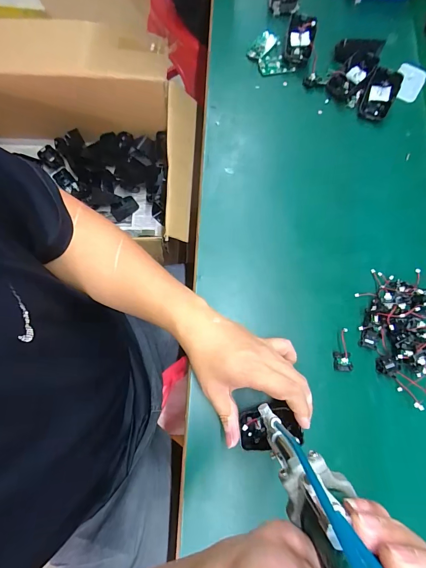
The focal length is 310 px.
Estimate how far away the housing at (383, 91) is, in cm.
48.1
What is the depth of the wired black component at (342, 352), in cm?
40.0
